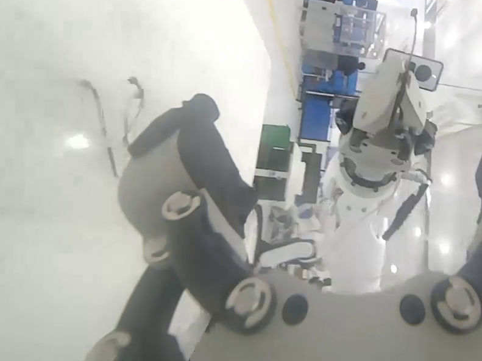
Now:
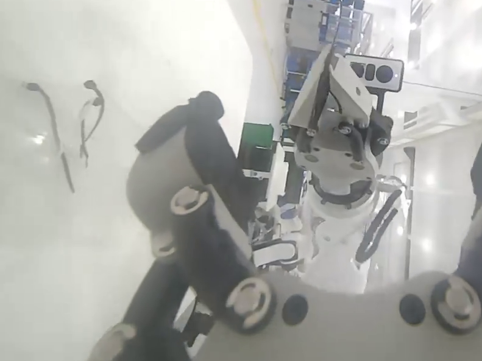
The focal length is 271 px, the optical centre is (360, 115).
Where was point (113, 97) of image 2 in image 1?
[149, 94]
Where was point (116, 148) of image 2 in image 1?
hidden
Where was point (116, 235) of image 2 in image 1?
hidden
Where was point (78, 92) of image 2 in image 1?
[121, 89]
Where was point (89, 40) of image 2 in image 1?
[130, 43]
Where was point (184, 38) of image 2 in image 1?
[209, 41]
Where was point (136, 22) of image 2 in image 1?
[168, 26]
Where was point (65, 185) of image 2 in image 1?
[111, 171]
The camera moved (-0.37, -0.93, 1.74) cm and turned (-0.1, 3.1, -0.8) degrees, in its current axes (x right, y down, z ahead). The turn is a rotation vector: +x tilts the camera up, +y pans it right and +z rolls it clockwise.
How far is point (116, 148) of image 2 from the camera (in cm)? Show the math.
Match in image 1: hidden, so can't triangulate
Depth ~ 28.7 cm
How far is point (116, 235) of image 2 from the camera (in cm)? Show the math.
Match in image 1: hidden, so can't triangulate
Depth ~ 30.0 cm
